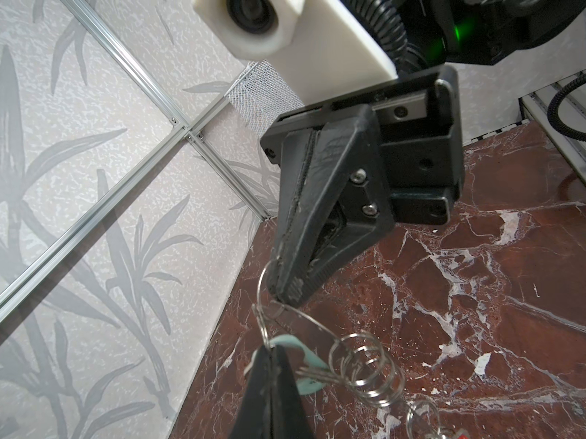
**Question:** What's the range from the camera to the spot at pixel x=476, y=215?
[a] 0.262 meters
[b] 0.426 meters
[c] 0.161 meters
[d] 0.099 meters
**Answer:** [b]

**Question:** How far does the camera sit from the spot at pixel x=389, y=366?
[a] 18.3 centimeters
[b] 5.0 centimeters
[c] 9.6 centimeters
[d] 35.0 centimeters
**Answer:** [d]

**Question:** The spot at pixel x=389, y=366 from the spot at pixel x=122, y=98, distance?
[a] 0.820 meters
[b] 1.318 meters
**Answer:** [a]

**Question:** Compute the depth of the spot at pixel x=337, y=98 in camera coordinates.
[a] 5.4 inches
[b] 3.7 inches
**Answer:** [a]

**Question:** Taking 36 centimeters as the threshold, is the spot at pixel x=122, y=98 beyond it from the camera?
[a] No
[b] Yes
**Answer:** [b]

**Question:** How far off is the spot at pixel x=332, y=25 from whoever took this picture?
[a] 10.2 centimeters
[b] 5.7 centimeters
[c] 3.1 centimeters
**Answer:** [a]

